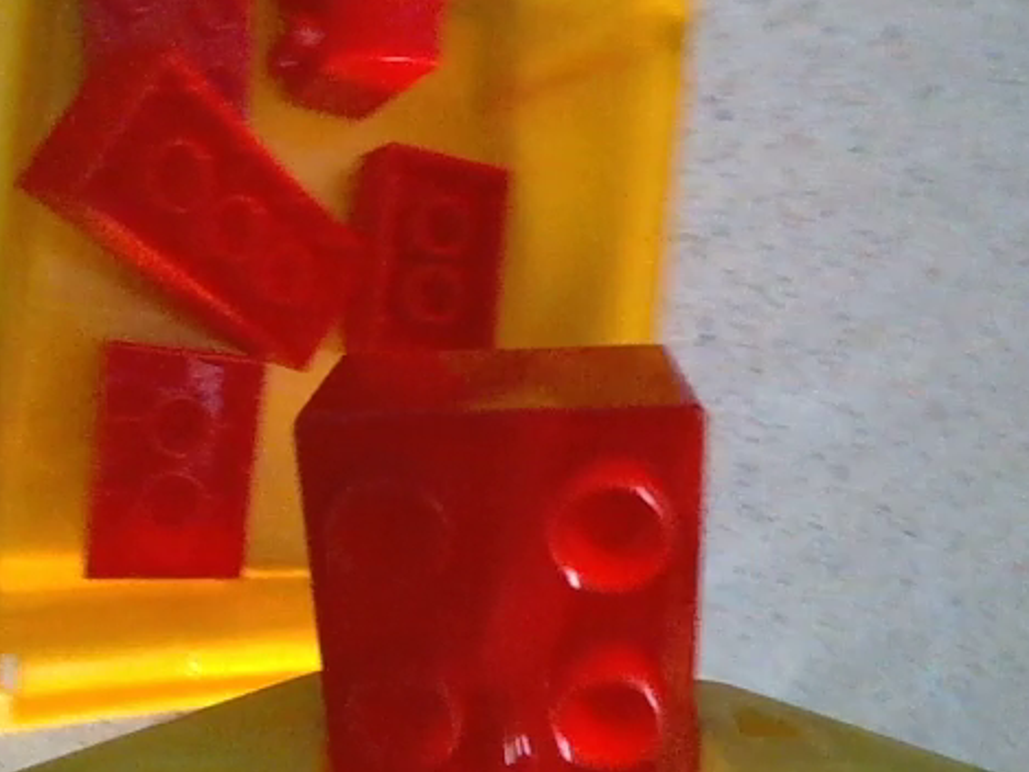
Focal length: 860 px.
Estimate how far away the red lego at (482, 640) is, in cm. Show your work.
Physical size ≈ 3.3 cm
Edges: (321, 640), (694, 640)
Apparent size = 694 - 321 = 373 px
Depth = focal length × physical size / apparent size = 860 × 3.3 / 373 = 7.6 cm
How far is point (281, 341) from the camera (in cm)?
16.9
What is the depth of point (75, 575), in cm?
17.4
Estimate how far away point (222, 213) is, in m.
0.159
